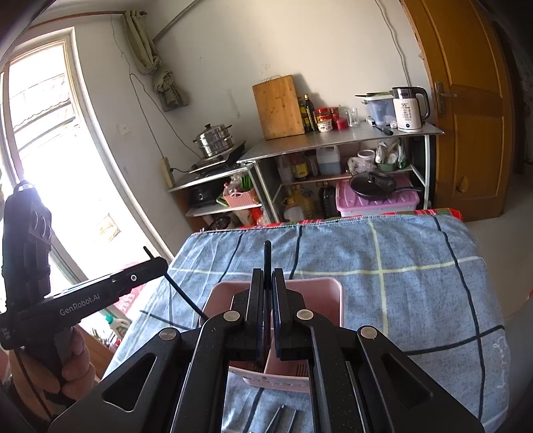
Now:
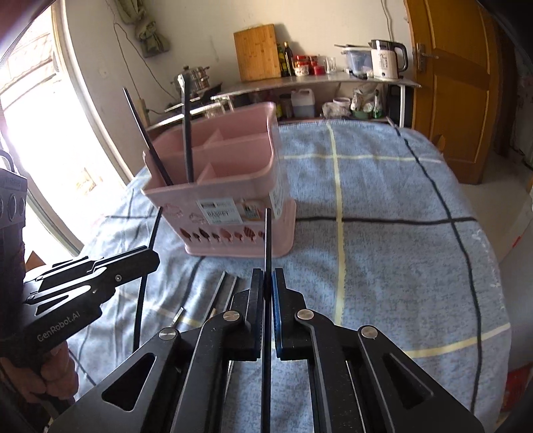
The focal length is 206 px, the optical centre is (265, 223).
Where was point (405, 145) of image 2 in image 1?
[445, 243]
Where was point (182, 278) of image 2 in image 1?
[244, 406]
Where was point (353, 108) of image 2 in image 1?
[378, 161]
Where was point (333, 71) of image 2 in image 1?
[356, 123]
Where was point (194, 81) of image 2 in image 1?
[217, 141]
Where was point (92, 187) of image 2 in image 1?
[116, 232]
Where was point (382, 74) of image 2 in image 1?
[406, 125]
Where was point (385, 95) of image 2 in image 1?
[407, 141]
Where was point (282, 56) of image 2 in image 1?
[304, 110]
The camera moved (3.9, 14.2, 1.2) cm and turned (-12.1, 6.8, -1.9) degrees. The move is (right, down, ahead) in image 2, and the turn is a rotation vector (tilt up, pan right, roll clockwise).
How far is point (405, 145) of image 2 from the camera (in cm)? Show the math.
In image 1: (445, 243)
Lens distortion: too large to triangulate
Depth by eye ≈ 31.9 cm
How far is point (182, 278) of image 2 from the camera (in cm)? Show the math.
In image 1: (244, 406)
Lens distortion: too large to triangulate
Depth by eye ≈ 23.5 cm
